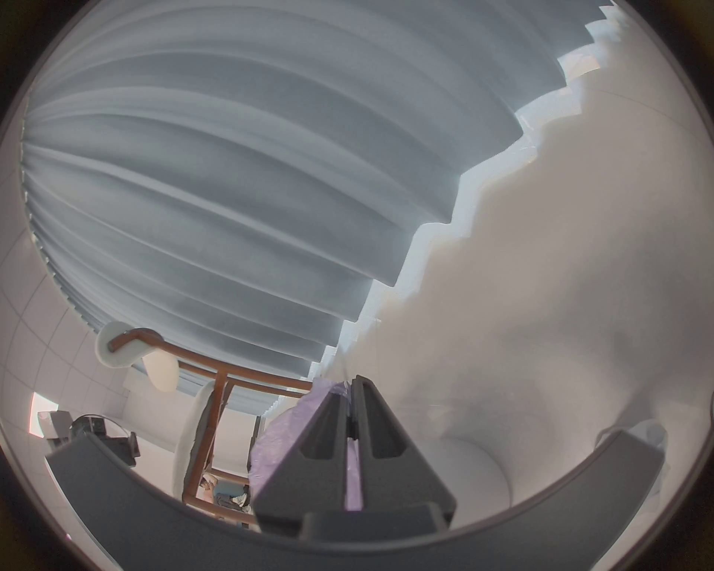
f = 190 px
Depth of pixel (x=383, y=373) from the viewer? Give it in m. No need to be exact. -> Around 0.44 m.
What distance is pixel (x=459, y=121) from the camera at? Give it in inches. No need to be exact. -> 10 in.
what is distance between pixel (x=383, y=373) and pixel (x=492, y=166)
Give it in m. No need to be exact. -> 0.53 m or so.
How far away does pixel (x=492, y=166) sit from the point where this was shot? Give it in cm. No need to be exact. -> Pixel (x=492, y=166) sits about 31 cm away.
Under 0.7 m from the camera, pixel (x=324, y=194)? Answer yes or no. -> yes
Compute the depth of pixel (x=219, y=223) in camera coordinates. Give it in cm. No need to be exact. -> 46 cm or so.
